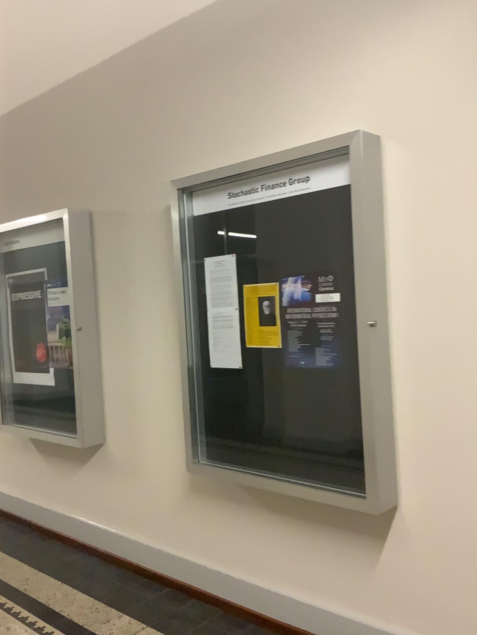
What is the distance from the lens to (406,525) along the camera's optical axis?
7.97 feet

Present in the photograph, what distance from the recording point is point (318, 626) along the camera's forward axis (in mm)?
2696

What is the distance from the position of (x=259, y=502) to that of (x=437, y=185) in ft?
5.48

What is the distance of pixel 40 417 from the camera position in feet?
13.9

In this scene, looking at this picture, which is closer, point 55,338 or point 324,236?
point 324,236

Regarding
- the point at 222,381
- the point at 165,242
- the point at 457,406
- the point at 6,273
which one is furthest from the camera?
the point at 6,273

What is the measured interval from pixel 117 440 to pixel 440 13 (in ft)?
9.21

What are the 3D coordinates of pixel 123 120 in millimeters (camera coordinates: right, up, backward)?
(-670, 1146, -3499)

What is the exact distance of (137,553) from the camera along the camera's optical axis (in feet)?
11.8

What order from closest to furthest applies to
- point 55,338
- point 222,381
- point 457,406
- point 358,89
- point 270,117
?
1. point 457,406
2. point 358,89
3. point 270,117
4. point 222,381
5. point 55,338

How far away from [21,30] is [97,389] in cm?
259

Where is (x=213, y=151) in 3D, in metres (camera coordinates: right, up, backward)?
(-0.12, 0.83, -3.02)

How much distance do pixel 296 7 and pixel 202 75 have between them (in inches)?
23.8

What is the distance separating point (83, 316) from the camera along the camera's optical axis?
365 centimetres

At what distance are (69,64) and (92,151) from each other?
2.09 ft

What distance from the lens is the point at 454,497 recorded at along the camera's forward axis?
229 centimetres

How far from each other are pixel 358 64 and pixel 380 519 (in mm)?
1863

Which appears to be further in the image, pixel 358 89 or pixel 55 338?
pixel 55 338

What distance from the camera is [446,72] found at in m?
2.23

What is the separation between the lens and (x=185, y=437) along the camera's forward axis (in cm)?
319

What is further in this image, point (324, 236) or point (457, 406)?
point (324, 236)

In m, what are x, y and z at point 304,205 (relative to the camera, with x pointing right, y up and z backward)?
(0.28, 0.48, -2.60)

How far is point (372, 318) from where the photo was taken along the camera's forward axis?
234 centimetres
